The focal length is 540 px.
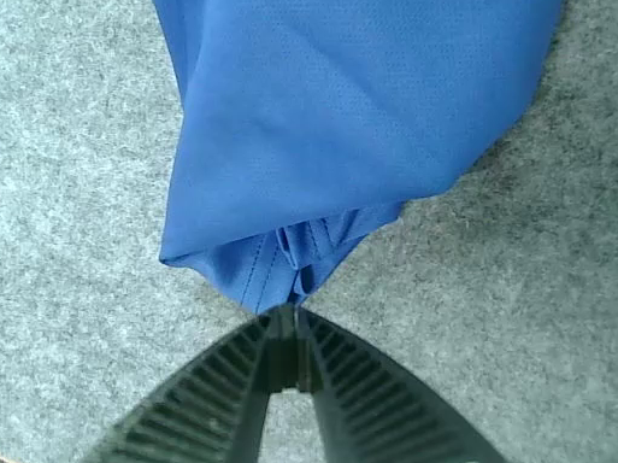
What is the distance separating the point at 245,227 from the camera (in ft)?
0.65

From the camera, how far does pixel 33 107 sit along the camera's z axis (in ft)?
0.83

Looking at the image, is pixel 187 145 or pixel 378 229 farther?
pixel 378 229

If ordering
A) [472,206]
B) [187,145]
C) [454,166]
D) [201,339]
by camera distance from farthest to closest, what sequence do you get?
[201,339]
[472,206]
[187,145]
[454,166]

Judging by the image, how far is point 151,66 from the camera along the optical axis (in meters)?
0.24

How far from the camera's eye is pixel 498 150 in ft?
0.69

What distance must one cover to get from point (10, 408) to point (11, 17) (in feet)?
0.60

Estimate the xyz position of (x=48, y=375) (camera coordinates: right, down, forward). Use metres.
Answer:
(-0.122, 0.068, 0.262)

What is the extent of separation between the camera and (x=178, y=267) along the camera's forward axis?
224mm

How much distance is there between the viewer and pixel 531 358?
0.21m

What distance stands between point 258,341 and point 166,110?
0.15m

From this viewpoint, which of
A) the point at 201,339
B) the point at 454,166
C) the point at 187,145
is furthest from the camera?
the point at 201,339

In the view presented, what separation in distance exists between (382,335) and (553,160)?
97 mm

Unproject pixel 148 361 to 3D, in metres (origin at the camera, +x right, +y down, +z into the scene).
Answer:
(-0.073, 0.059, 0.251)

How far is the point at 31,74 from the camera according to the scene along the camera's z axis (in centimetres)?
25.1

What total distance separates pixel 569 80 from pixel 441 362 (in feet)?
0.40

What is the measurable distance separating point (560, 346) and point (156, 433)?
0.568 ft

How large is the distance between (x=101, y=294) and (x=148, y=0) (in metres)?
0.13

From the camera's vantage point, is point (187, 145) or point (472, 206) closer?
point (187, 145)

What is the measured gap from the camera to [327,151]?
0.576 ft

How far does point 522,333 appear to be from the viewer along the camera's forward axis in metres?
0.21

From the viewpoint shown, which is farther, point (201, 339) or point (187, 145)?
point (201, 339)

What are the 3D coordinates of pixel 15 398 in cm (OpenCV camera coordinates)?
(-14.0, 8.0, 26.6)
